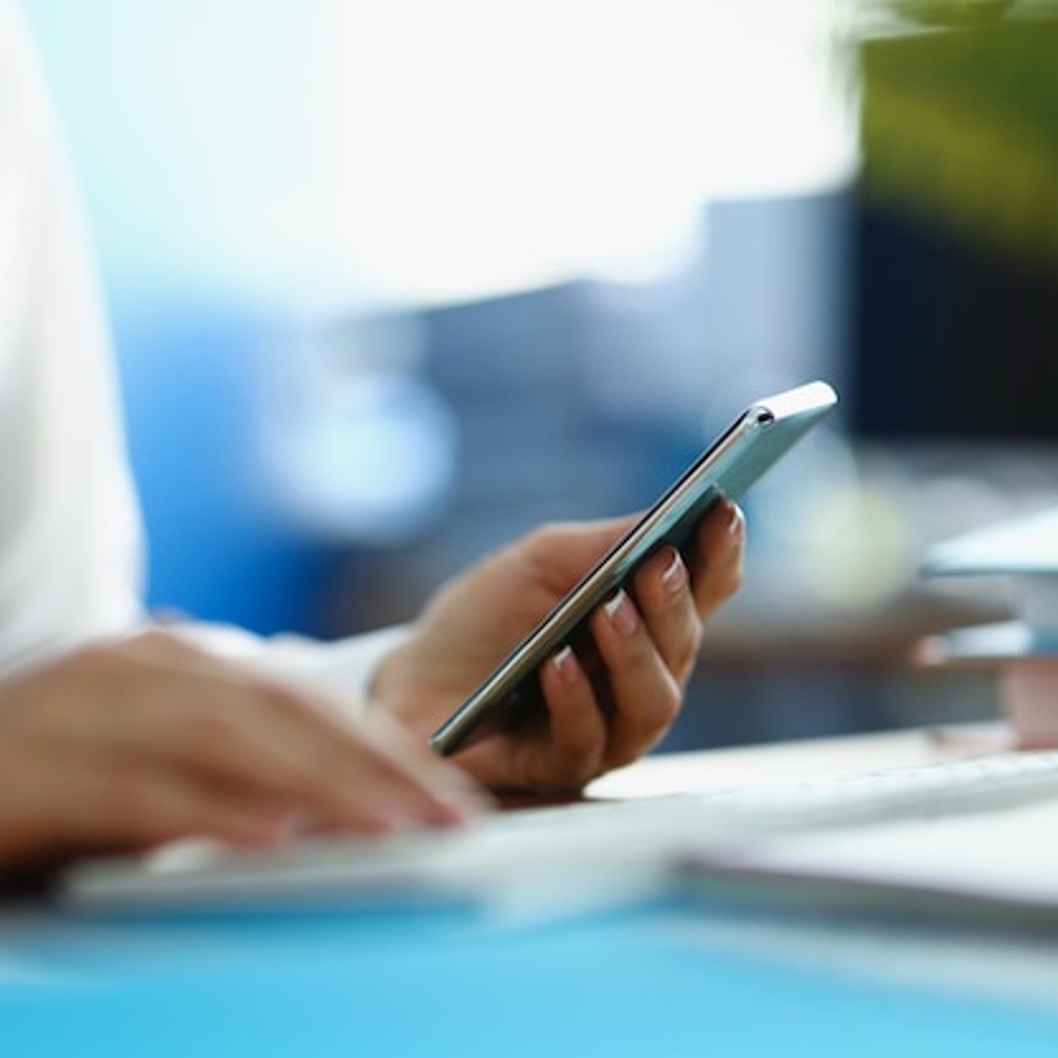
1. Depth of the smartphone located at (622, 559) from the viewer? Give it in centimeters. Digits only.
100
